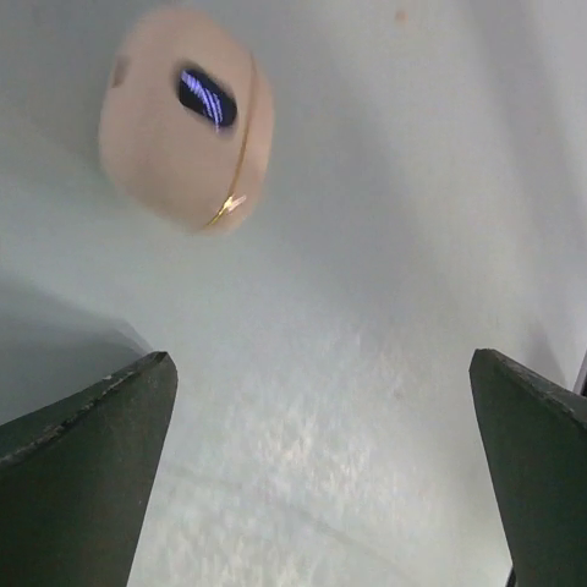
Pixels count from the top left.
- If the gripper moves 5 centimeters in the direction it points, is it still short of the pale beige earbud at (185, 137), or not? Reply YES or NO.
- NO
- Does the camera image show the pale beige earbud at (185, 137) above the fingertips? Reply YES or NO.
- YES
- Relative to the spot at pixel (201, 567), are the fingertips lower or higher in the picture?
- higher
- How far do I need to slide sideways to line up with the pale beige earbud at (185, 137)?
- left: 3.0 centimeters
